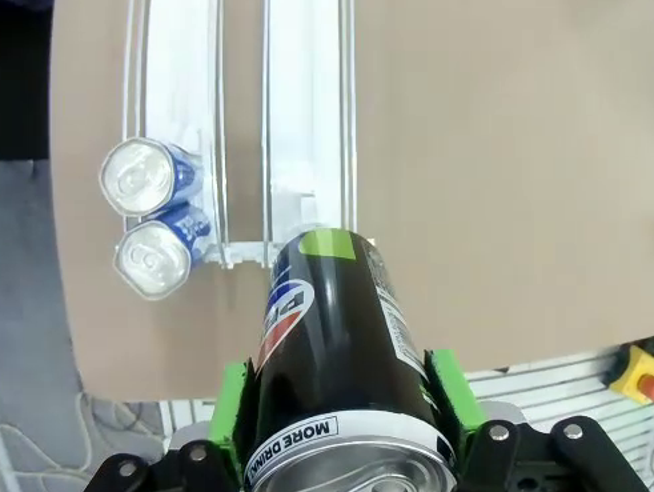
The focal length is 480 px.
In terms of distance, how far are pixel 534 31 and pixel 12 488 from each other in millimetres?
2018

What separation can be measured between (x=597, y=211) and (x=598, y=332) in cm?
14.8

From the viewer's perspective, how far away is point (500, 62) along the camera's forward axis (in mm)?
454

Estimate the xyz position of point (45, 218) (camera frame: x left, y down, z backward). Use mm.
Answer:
(852, -85, -1291)

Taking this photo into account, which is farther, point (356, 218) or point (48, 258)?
point (48, 258)

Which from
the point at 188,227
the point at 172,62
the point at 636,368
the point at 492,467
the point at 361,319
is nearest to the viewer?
the point at 492,467

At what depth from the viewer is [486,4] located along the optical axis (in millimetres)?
443

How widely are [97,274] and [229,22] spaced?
0.28m

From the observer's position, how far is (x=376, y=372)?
11.7cm

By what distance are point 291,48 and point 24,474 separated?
5.766 feet

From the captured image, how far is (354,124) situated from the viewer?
1.467ft

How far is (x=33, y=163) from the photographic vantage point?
1.26 metres

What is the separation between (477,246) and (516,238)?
0.05m

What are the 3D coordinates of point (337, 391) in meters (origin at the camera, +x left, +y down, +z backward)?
(-0.002, 0.034, -0.110)

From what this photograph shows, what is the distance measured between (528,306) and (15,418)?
1650 millimetres

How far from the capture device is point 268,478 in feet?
0.33

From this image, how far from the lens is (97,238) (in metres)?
0.43

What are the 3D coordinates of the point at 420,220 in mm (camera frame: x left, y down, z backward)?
(-92, -25, -468)

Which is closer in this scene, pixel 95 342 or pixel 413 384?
pixel 413 384

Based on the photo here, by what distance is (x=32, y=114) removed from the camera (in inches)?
33.82

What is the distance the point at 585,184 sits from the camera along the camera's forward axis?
0.48 meters

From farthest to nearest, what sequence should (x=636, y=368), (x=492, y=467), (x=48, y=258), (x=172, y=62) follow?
(x=48, y=258), (x=636, y=368), (x=172, y=62), (x=492, y=467)

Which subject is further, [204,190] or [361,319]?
[204,190]
